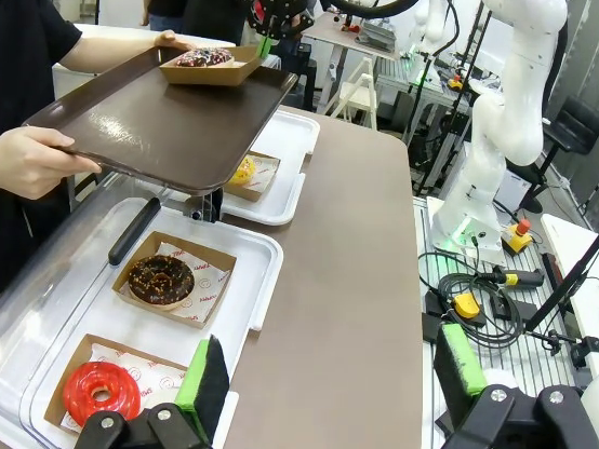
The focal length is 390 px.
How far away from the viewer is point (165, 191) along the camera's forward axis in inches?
26.67

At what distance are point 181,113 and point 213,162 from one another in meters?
0.13

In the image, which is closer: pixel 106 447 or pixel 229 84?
pixel 106 447

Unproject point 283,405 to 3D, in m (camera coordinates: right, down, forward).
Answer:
(-0.019, 0.225, 0.453)

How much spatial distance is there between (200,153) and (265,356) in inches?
10.84

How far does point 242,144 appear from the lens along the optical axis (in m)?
0.48

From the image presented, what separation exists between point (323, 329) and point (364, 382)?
99mm

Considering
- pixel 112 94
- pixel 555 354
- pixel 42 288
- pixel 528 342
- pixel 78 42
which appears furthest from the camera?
pixel 528 342

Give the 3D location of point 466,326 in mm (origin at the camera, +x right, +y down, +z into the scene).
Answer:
(364, 223, 783)

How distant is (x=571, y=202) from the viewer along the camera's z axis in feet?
10.41

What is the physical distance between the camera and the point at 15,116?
0.46 m

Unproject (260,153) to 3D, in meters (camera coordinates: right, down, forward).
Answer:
(-0.084, -0.150, 0.822)

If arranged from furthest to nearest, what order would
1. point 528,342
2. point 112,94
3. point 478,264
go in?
point 478,264 → point 528,342 → point 112,94

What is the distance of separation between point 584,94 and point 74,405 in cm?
422.5

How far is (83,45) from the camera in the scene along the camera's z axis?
62.3 cm

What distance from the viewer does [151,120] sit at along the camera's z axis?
0.50 m

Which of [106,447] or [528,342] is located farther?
[528,342]

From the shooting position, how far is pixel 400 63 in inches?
101.98

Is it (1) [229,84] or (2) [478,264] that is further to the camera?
(2) [478,264]

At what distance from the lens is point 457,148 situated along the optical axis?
2469mm

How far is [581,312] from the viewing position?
80.6cm

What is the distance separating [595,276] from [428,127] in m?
2.03

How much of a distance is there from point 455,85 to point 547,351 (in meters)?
2.04
